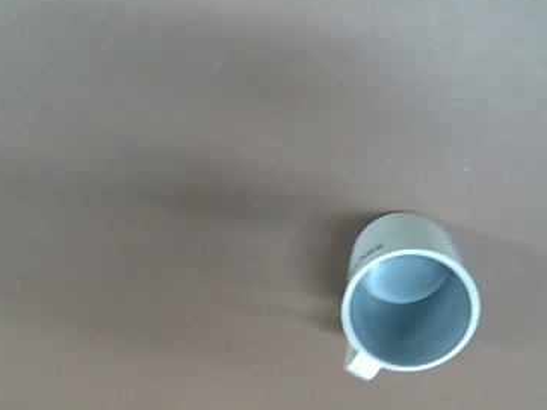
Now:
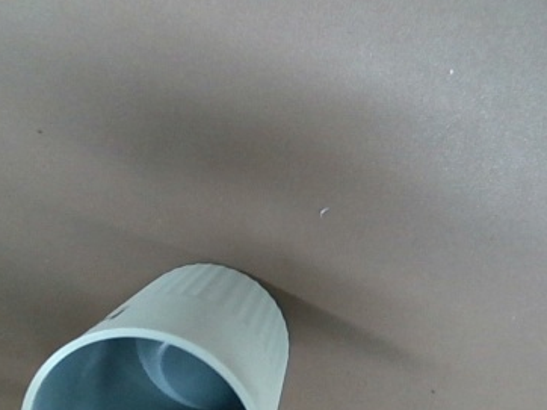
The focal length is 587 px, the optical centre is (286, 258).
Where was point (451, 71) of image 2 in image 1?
[543, 72]
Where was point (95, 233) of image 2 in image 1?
[327, 204]
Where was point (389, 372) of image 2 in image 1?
[521, 261]
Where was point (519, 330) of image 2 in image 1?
out of view
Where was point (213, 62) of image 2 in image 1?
[393, 89]
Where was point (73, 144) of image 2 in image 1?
[308, 152]
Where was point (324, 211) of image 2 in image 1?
[471, 168]
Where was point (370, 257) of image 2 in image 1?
[503, 192]
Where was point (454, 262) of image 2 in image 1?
out of view
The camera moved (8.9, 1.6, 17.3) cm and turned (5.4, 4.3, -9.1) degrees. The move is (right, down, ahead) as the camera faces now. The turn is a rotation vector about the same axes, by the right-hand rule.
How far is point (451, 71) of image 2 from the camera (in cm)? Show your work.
In image 1: (543, 72)
Lens distortion: small
Without the rotation = (543, 72) rotated by (-5.4, -4.3, 9.1) degrees = (508, 173)
Disparity in y = 173 - 71 = 102 px
Pixels from centre = 173 - 258 = -85 px
Depth = (focal length · move down - pixels from centre · move ahead) / disparity = (587 · 1.6 - (-85) · 17.3) / 102 = (939.2 - (-1470.5)) / 102 = 2409.7 / 102 = 23.6 cm
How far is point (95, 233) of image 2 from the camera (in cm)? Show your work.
In image 1: (327, 204)
Lens distortion: small
Without the rotation = (327, 204) rotated by (-5.4, -4.3, 9.1) degrees = (287, 263)
Disparity in x = 287 - 95 = 192 px
Pixels from centre = 287 - 286 = 1 px
Depth = (focal length · move right - pixels from centre · move ahead) / disparity = (587 · 8.9 - 1 · 17.3) / 192 = (5224.3 - 17.3) / 192 = 5207 / 192 = 27.1 cm
